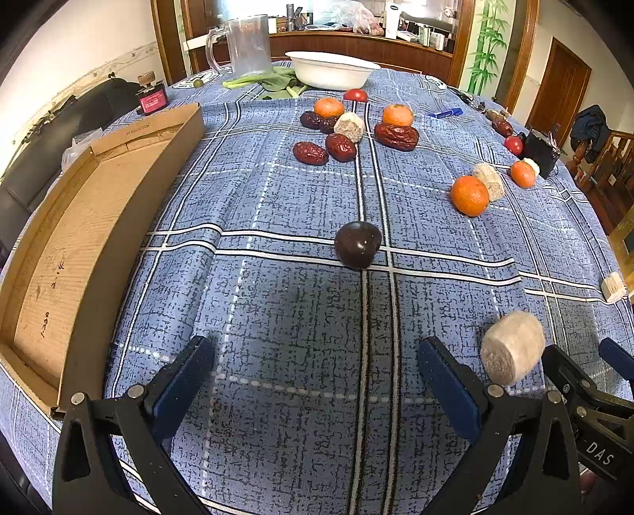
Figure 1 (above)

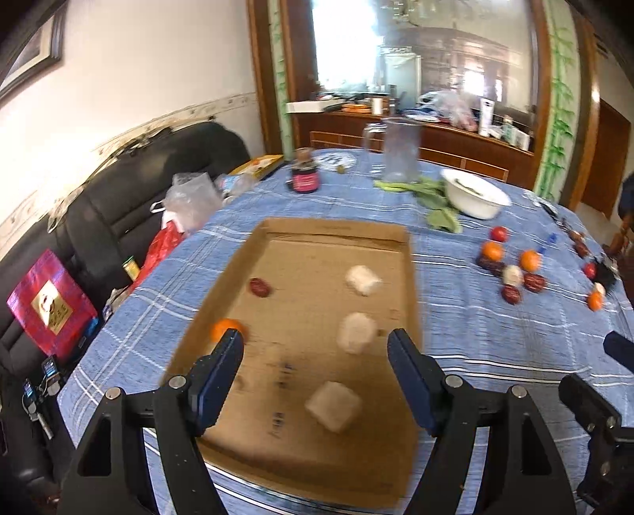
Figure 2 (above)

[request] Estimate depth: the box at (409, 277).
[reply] around 26.0 centimeters
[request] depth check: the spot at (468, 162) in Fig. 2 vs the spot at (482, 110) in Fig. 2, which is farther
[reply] the spot at (468, 162) in Fig. 2
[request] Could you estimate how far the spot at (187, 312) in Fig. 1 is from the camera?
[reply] around 11.9 centimeters
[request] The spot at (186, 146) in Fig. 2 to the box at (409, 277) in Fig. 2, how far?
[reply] around 120.1 centimeters
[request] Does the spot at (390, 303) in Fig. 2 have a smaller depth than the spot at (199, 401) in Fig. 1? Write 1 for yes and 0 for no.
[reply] 0
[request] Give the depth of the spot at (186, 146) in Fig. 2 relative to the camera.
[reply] around 97.6 centimeters
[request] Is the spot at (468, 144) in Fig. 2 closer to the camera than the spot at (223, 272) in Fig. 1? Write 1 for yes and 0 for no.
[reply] 0
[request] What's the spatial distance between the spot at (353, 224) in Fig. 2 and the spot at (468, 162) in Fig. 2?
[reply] around 83.1 centimeters
